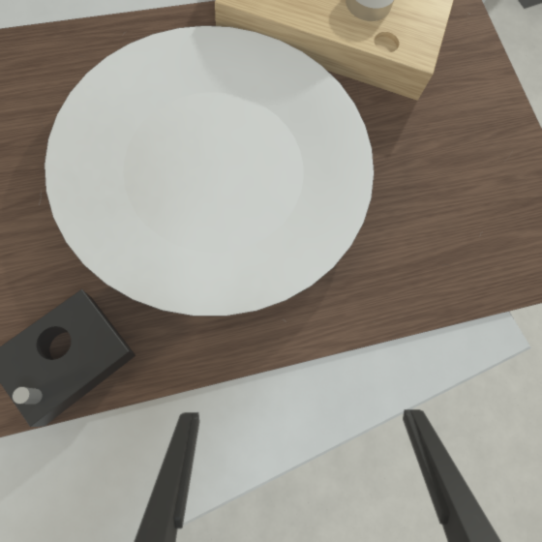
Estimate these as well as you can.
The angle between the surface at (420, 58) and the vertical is 90 deg.
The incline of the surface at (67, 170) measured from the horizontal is 20 deg.
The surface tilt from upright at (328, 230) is 70 deg.
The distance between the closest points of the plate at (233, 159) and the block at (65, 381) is 14 millimeters.
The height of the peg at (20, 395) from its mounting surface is 20 millimeters.
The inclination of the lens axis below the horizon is 72 deg.
